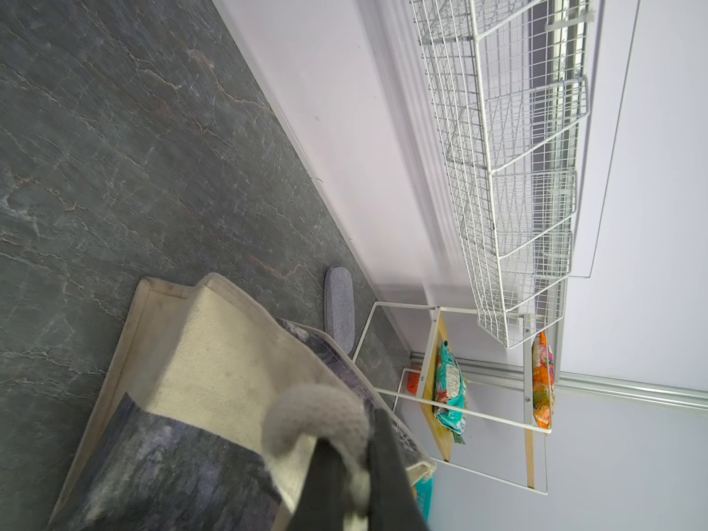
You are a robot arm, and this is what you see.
(1) From where the camera stands, is pixel (285,313) or pixel (407,197) closer? Answer in JSON.
Solution: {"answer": "pixel (285,313)"}
